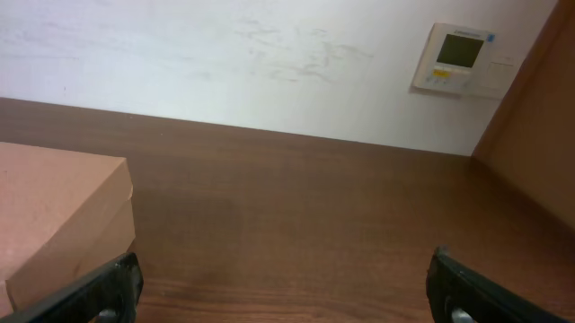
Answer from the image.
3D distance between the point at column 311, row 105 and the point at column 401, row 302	41.4 cm
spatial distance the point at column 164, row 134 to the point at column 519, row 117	72.5 cm
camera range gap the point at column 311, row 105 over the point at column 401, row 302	31.4 cm
